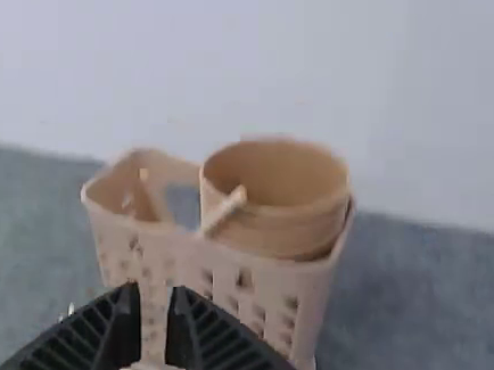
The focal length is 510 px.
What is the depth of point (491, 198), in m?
0.479
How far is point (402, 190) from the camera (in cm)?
50.7
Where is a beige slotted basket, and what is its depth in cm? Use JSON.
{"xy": [277, 297], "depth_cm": 26.7}
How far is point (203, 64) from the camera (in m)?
0.499
